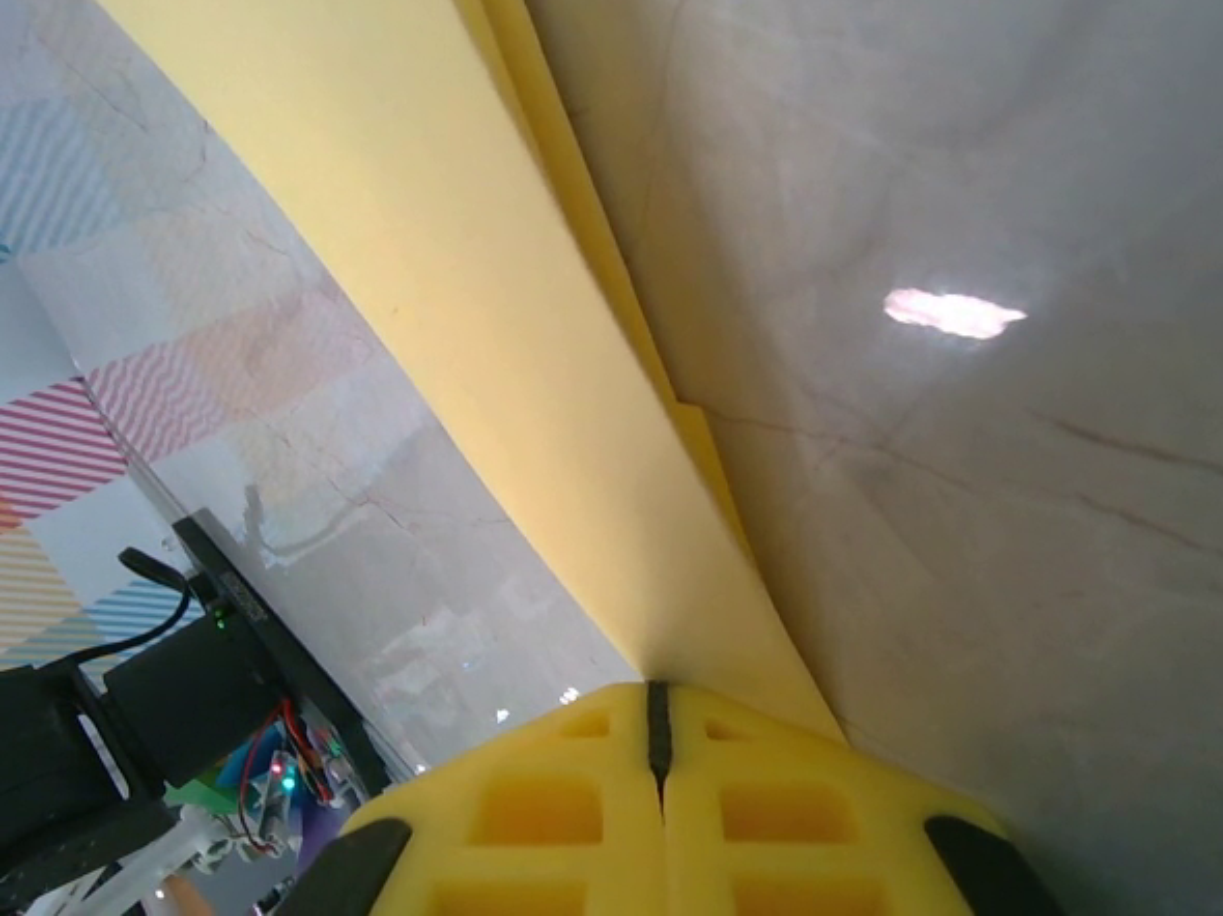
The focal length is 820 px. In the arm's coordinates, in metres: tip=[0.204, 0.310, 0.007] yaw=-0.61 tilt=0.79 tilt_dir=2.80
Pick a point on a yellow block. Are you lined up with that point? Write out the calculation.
Yellow block: at (316, 40)
Where the gripper would land, going straight down: (687, 708)
Gap right in the image ≈ -0.043 m
Gap up in the image ≈ 0.067 m
Image right, in the arm's axes = (cos(yaw), sin(yaw)) = (cos(-0.61), sin(-0.61)) = (0.820, -0.573)
Image up, in the arm's axes = (-sin(yaw), cos(yaw)) = (0.573, 0.820)
Move = gap right · image right + gap up · image up = -0.043 · (0.820, -0.573) + 0.067 · (0.573, 0.820) = (0.003, 0.080) m
Target = tip + move = (0.204, 0.310) + (0.003, 0.080) = (0.207, 0.390) m
Distance to move = √(0.003² + 0.080²) = 0.080 m
Lined up (within 0.02 m)? 0.080 ≥ 0.02, so no
